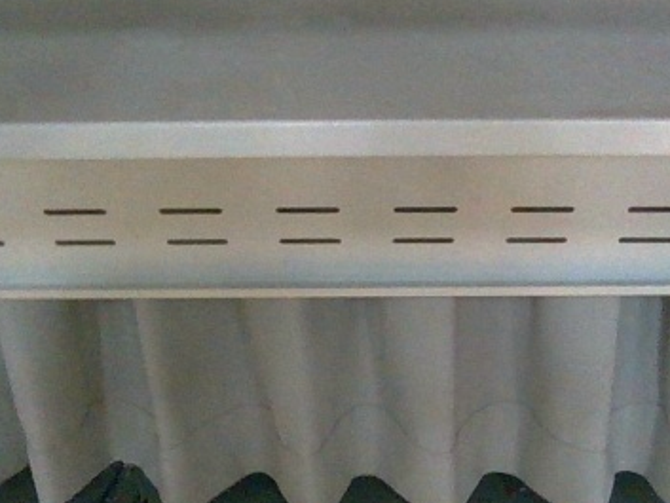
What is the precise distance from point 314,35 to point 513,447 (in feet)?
1.568

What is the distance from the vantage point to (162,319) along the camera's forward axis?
0.717 meters

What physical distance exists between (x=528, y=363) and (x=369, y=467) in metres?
0.196

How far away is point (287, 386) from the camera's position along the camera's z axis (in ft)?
2.359

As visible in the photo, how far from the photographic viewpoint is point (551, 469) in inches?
29.09

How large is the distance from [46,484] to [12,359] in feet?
0.422

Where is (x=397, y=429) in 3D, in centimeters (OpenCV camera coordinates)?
(6.4, 18.2, 76.0)

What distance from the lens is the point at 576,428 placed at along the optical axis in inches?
28.12

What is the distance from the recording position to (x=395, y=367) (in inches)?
28.65

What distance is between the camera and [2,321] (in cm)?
69.9

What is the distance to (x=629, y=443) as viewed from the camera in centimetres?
75.6

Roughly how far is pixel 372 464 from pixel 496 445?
12.9 cm

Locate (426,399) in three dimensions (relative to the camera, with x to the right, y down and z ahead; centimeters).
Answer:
(8.8, 14.4, 72.5)

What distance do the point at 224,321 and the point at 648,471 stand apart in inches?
18.14

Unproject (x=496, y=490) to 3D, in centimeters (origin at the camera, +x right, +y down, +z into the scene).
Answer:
(18.1, 26.8, 82.8)

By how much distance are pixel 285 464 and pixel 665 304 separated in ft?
1.318

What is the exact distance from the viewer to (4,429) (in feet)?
2.661

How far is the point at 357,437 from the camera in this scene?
2.533 feet
